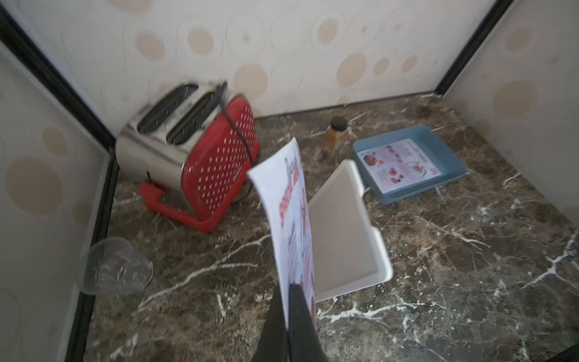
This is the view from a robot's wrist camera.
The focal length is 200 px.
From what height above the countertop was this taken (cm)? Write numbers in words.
forty-five centimetres
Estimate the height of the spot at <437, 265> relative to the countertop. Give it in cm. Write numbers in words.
zero centimetres
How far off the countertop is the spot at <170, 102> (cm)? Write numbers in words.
nineteen centimetres
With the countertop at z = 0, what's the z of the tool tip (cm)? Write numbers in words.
thirty-four centimetres
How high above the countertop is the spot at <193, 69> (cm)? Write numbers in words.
fifteen centimetres
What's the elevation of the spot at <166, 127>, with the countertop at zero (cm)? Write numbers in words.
nineteen centimetres
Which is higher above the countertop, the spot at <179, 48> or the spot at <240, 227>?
the spot at <179, 48>
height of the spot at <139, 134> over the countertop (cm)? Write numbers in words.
nineteen centimetres
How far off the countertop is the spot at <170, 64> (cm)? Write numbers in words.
sixteen centimetres
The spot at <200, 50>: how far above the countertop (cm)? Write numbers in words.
nineteen centimetres
